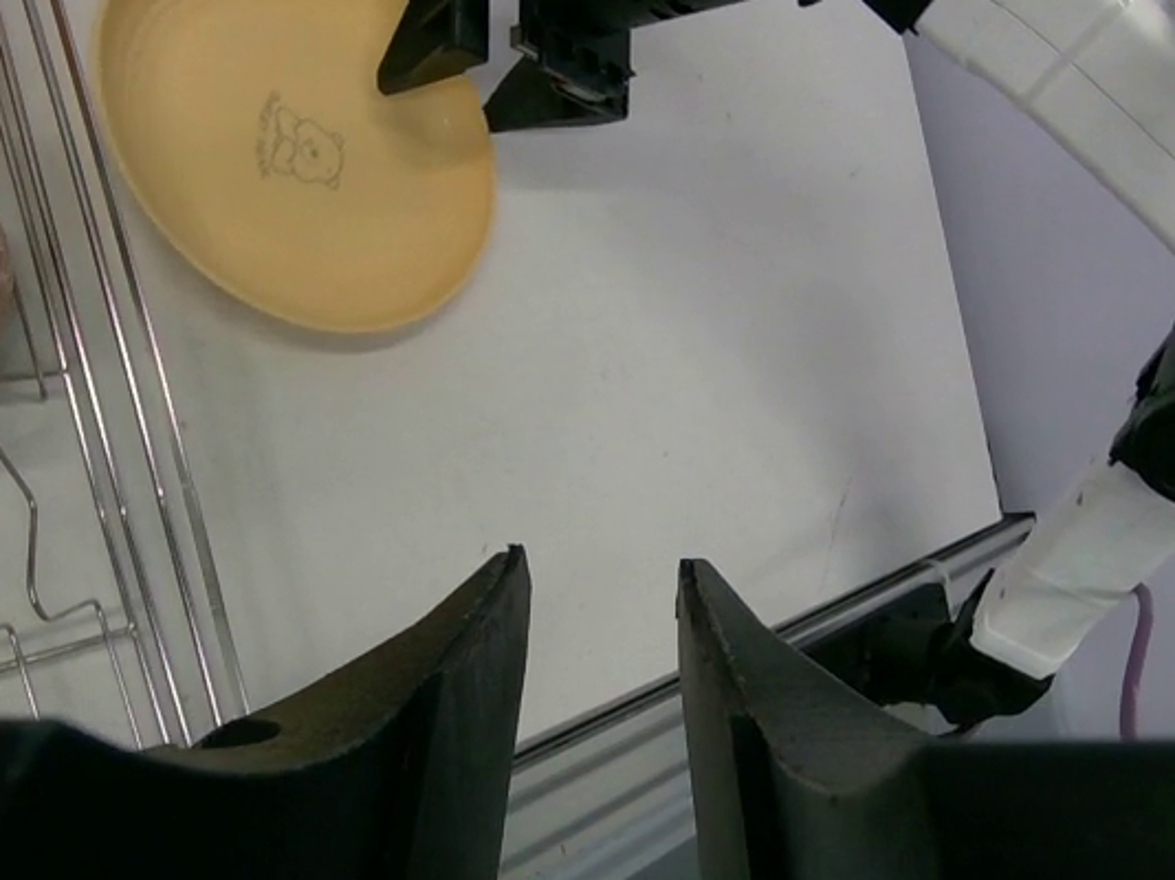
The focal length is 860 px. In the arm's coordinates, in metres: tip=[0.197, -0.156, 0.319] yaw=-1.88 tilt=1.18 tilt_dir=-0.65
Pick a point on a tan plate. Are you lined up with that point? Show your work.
Tan plate: at (326, 199)
Where the gripper would land if lowered vertically: (189, 596)
Gap right in the image: about 0.045 m
Gap up in the image: about 0.207 m
Image right, in the arm's axes = (cos(yaw), sin(yaw)) = (cos(-1.88), sin(-1.88)) = (-0.304, -0.953)
Image up, in the arm's axes = (-sin(yaw), cos(yaw)) = (0.953, -0.304)
Move = gap right * image right + gap up * image up = 0.045 * (-0.304, -0.953) + 0.207 * (0.953, -0.304) = (0.184, -0.106) m
New position = tip + move = (0.197, -0.156) + (0.184, -0.106) = (0.381, -0.262) m
Length of the move = sqrt(0.184^2 + (-0.106)^2) = 0.212 m
Lined up (within 0.02 m)? 0.212 >= 0.02, so no
